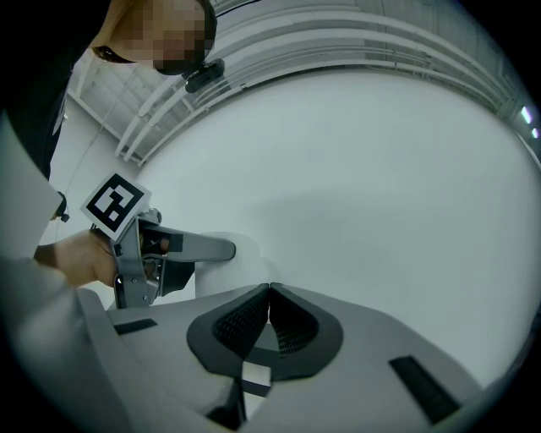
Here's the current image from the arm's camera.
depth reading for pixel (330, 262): 188 mm
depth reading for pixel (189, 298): 245 mm
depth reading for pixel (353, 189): 224 mm
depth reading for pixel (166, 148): 1132 mm
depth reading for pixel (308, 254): 205 mm
